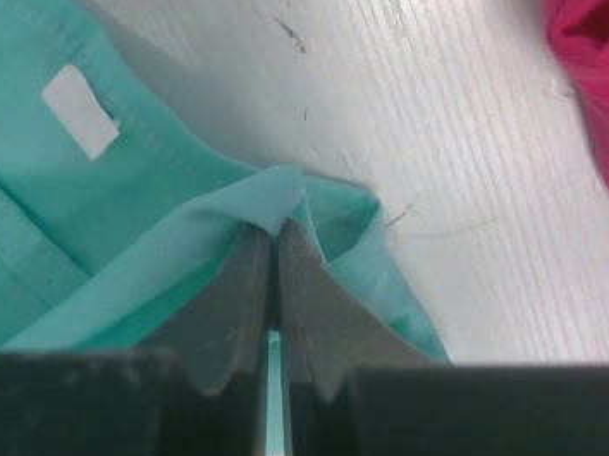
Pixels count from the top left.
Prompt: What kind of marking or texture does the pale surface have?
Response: It has faint streaks like wood grain, with a few small dark marks.

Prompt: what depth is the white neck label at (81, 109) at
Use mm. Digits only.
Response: 201

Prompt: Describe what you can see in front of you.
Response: A teal piece of fabric lies on a pale, wood-grained surface, with a small white tag on it toward the left. My dark gripper fingers come in from the bottom and meet at a raised fold of the fabric. Part of a reddish-pink cloth shows in the top right corner.

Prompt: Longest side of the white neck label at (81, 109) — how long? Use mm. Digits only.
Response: 26

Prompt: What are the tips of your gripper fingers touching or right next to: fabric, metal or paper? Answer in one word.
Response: Fabric

